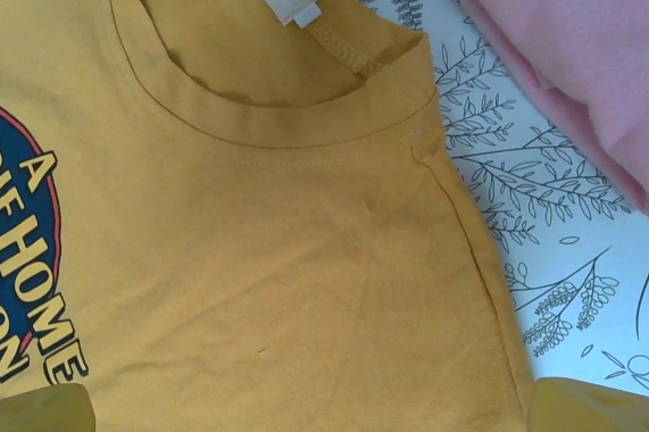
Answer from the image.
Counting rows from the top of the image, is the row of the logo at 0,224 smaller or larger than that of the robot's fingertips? Smaller
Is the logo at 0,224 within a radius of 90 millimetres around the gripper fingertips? No
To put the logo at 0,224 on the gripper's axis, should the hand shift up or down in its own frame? Down
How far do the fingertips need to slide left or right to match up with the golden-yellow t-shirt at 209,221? Left by 41 millimetres
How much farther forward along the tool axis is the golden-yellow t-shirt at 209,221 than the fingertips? 105 millimetres
